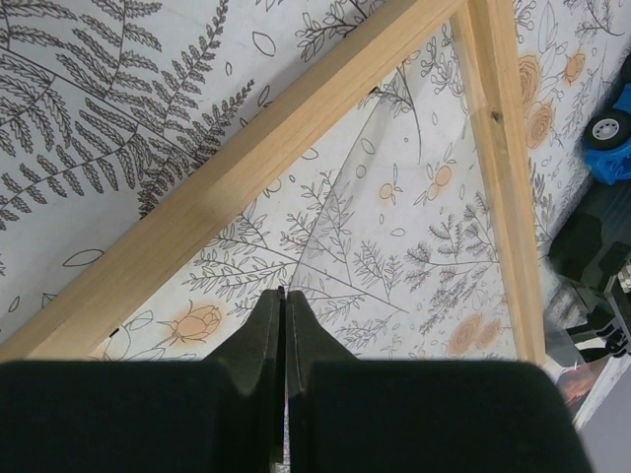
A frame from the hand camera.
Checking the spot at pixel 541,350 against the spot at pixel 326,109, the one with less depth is the spot at pixel 326,109.
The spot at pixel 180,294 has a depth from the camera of 16.2 cm.
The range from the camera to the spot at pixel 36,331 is 12.9 cm.
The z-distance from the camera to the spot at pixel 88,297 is 13.2 cm.
